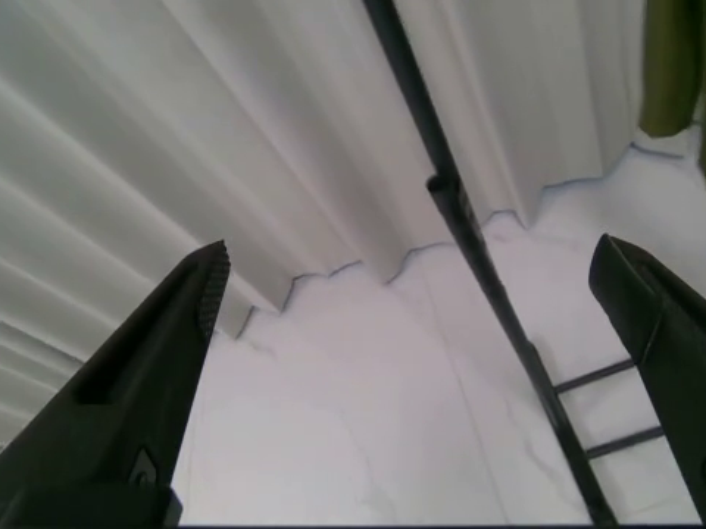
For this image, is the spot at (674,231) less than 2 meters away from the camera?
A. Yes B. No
A

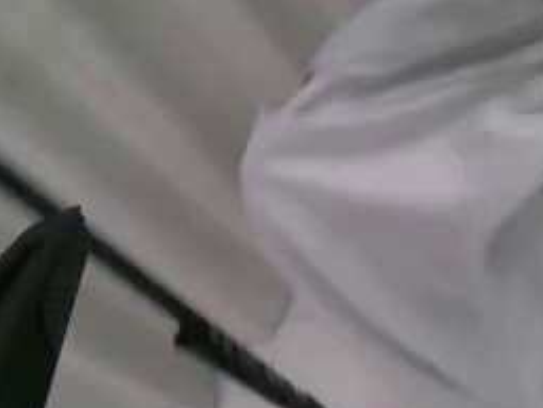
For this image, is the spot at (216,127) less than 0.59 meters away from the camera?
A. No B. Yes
A

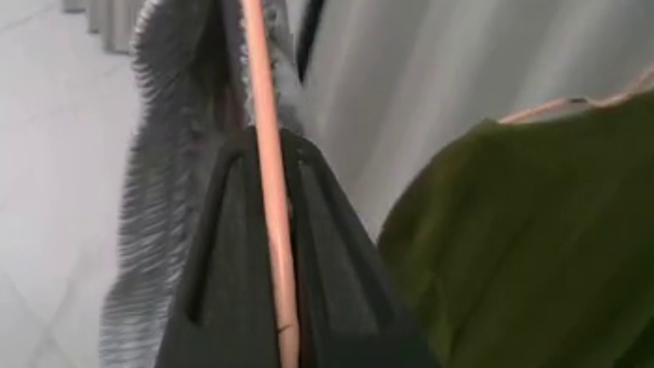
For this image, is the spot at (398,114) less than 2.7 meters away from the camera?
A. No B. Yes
B

